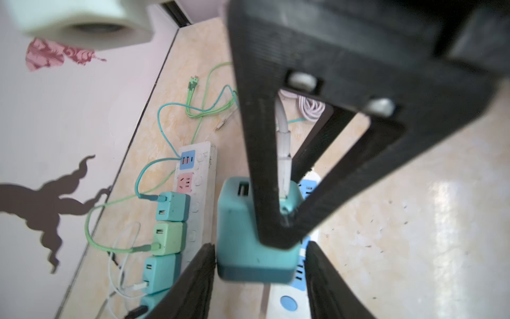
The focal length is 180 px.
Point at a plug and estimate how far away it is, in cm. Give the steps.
Location: (172, 208)
Opposite edges: (157, 205), (188, 209)
Size in pixels = sqrt((188 - 157)^2 + (209 - 205)^2) = 31 px
True size ≈ 4.8 cm
Depth = focal length * true size / size in pixels = 180 * 4.8 / 31 = 27.9 cm
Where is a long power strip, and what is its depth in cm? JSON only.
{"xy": [195, 170], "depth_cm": 33.2}
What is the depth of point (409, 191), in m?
0.225
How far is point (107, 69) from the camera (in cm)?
47.3
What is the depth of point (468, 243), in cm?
19.2
